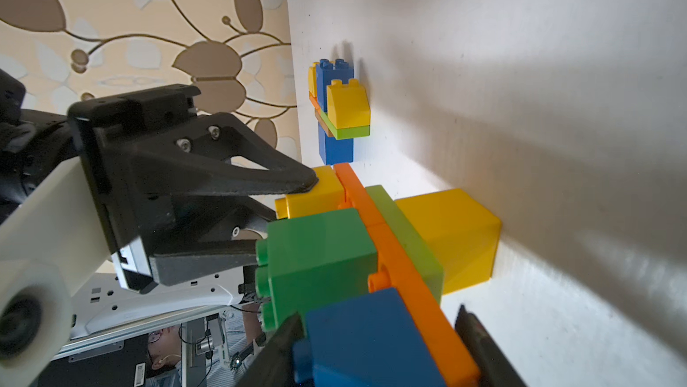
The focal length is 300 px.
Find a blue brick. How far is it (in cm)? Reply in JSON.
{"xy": [328, 70], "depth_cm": 25.7}
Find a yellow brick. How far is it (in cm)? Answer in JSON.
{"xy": [458, 227], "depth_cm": 12.2}
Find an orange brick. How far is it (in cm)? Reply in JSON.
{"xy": [396, 274], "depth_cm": 9.4}
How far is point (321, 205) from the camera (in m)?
0.149
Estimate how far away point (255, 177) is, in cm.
15.5
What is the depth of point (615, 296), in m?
0.086
